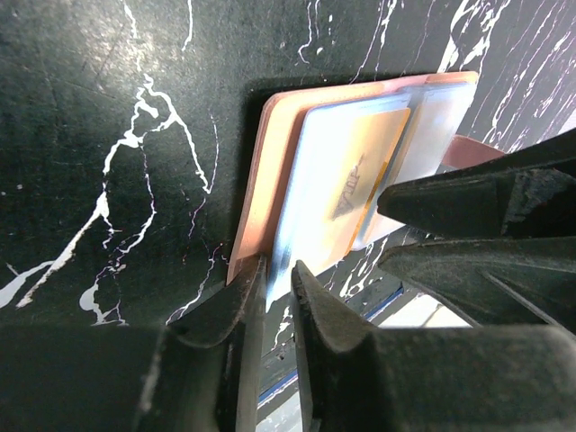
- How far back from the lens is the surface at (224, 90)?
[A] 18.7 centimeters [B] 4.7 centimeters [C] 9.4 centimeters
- [C] 9.4 centimeters
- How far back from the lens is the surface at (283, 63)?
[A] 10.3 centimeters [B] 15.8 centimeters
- [A] 10.3 centimeters
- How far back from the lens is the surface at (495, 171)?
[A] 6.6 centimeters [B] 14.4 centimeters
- [B] 14.4 centimeters
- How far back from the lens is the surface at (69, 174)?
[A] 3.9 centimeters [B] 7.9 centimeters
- [B] 7.9 centimeters
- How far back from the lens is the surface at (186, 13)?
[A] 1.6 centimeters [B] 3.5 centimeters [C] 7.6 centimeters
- [C] 7.6 centimeters
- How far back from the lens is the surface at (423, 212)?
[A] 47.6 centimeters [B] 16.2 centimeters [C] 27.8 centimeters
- [B] 16.2 centimeters
